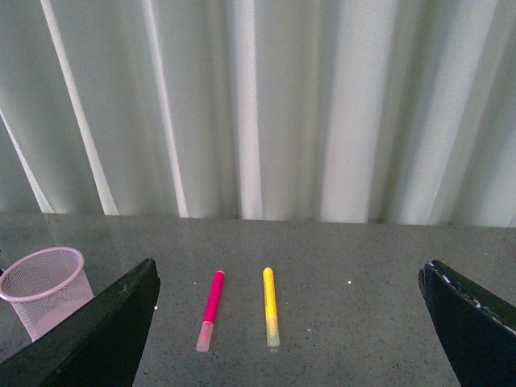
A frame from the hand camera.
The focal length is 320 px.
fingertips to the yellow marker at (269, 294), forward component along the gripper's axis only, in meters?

about 0.255m

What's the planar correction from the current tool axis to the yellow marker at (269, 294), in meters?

right 0.007m, down 0.284m

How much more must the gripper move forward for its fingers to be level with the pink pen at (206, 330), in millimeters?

about 197mm

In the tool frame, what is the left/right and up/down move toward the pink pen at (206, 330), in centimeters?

left 7.6cm, down 28.7cm

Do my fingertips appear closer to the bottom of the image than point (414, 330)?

no

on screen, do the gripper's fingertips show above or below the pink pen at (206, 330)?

above

